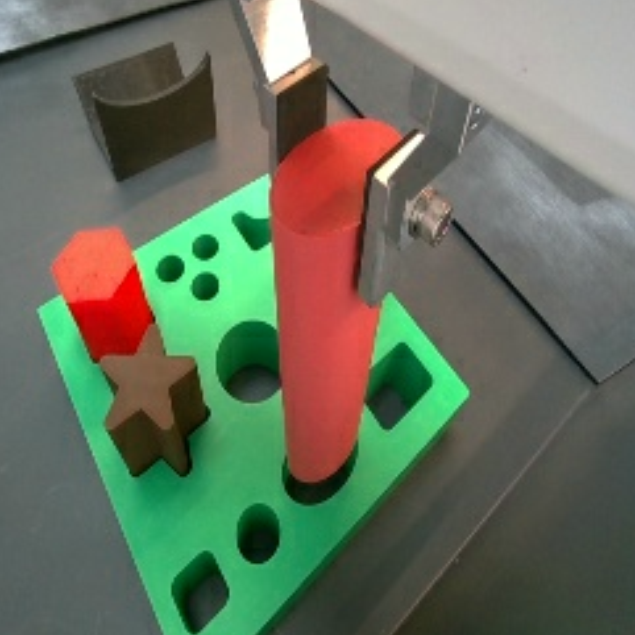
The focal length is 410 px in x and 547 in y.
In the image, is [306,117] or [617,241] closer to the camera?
[306,117]

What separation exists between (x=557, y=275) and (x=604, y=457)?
0.168 metres

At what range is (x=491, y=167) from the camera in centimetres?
43.6

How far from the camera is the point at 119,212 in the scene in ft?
1.362

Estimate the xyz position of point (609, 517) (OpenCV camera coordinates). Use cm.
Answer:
(15.5, 8.0, 22.0)

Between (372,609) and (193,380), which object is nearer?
(193,380)

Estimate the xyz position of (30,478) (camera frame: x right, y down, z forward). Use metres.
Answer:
(-0.209, 0.088, 0.293)

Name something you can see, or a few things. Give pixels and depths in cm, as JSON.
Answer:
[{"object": "dark brown notched block", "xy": [143, 106], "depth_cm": 40.4}, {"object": "board", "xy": [428, 401], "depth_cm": 29.7}, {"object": "rod", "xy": [322, 309], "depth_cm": 14.2}]

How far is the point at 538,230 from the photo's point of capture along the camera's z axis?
1.343ft

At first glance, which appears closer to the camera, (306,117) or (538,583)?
(306,117)

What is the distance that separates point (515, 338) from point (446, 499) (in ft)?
0.483

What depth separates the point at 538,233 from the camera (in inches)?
16.12

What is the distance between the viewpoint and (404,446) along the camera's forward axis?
0.280 m

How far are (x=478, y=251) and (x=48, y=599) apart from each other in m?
0.433

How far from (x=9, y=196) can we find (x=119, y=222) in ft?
0.385

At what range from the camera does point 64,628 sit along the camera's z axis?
0.255 metres

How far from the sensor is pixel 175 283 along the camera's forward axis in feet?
1.050

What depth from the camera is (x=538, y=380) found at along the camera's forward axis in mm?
375
